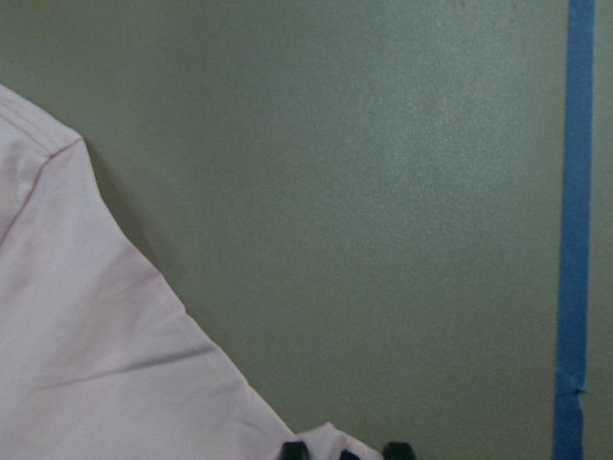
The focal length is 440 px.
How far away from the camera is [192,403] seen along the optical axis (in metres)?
0.160

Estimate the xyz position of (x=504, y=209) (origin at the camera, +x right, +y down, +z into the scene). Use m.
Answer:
(0.074, -0.007, 0.166)

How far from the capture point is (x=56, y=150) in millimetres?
183

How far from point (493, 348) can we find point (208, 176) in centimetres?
12.5

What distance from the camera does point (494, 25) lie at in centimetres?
18.2

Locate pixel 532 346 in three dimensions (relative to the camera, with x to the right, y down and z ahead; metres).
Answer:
(0.079, 0.041, 0.155)

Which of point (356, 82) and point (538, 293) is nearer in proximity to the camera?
point (538, 293)

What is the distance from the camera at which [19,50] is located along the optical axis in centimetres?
19.6

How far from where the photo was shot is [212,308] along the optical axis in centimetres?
16.7

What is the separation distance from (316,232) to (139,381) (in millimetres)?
86

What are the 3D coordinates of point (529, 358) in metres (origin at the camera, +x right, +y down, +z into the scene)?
(0.077, 0.046, 0.155)

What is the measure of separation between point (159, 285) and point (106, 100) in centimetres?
8.4

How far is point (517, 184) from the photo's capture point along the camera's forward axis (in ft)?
0.551

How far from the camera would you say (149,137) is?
0.601 feet

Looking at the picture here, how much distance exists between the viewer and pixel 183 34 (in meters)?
0.192

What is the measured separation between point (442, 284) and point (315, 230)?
5.1 cm

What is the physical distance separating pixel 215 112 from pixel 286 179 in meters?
0.042

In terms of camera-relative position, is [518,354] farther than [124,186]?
No

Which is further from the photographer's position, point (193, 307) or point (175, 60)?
point (175, 60)

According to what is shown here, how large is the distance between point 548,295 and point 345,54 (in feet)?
0.402

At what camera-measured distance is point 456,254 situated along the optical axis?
0.164m
